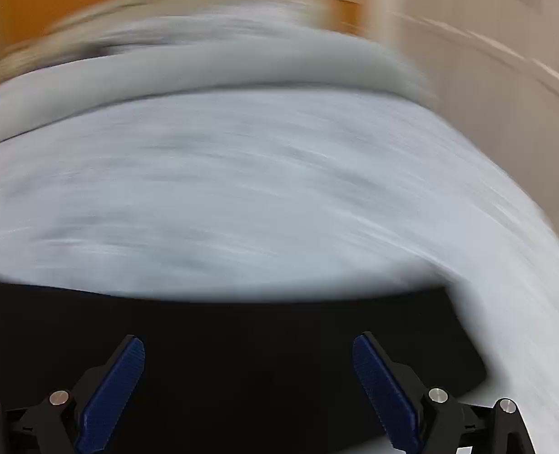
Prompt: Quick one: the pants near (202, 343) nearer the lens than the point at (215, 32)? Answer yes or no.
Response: yes

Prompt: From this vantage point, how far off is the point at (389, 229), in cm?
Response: 30.0cm or so.

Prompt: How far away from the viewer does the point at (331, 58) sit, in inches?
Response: Roughly 26.3in from the viewpoint.

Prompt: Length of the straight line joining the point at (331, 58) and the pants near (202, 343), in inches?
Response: Around 29.8in.

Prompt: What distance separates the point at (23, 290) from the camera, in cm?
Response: Around 20.7cm.

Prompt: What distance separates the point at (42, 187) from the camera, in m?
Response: Looks like 0.365m.

